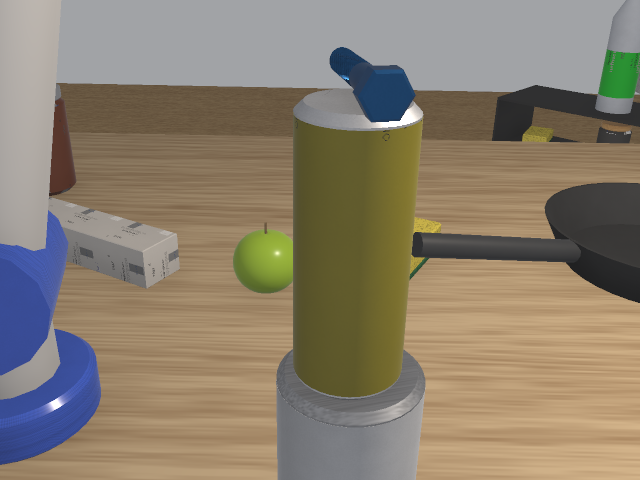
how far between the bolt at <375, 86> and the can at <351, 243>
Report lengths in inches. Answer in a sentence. The distance separating the bolt at <375, 86> and the can at <351, 243> is roughly 2.6 inches.
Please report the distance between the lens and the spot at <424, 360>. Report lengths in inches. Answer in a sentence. From the viewpoint of this photo, the spot at <424, 360> is 20.5 inches away.
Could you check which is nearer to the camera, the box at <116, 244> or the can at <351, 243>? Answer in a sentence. In the depth comparison of the box at <116, 244> and the can at <351, 243>, the closer one is the can.
